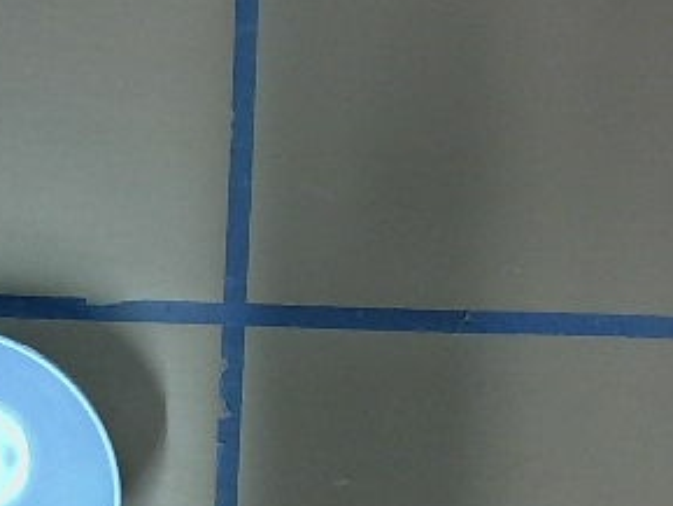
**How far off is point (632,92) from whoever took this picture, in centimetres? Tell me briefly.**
Roughly 47.4 centimetres from the viewpoint.

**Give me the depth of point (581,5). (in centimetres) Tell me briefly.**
Approximately 46.8 centimetres.

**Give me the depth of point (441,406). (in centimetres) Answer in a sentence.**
I'd estimate 48.5 centimetres.

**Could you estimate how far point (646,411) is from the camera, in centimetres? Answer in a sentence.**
Its depth is about 49.3 centimetres.

